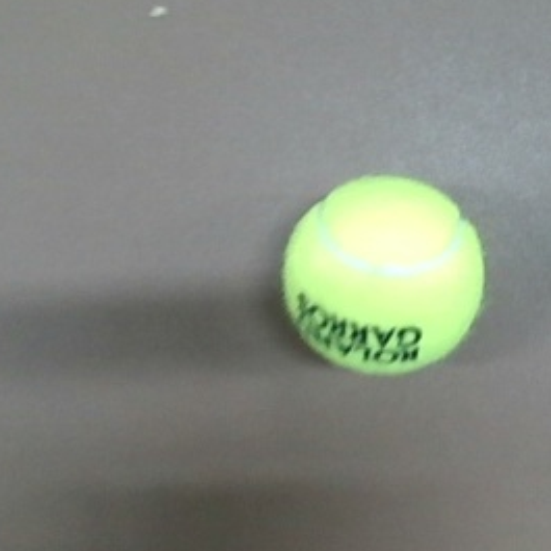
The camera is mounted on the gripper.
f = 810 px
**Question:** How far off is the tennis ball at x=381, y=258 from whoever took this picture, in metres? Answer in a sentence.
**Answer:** The range from the camera to the tennis ball at x=381, y=258 is 0.25 m.

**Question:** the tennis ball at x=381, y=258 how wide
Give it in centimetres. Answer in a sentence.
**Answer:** A gripper closing on the tennis ball at x=381, y=258 needs an opening of about 7 cm.

